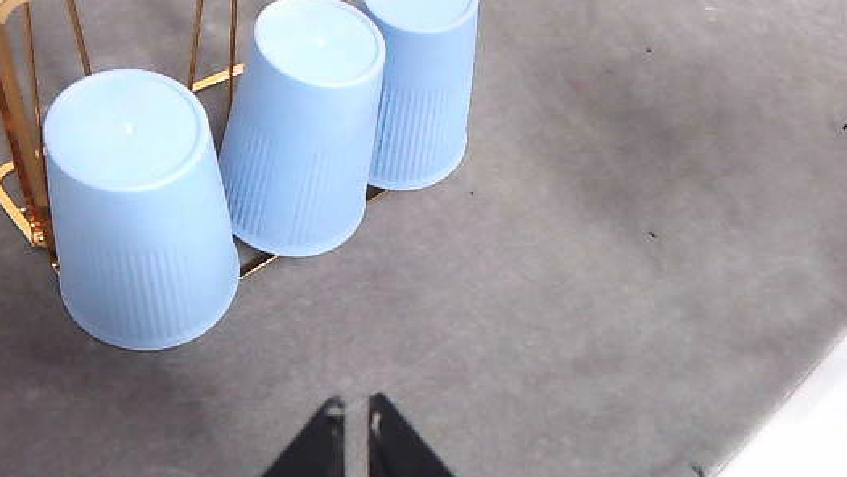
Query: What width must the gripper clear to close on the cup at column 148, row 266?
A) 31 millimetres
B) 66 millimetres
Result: B) 66 millimetres
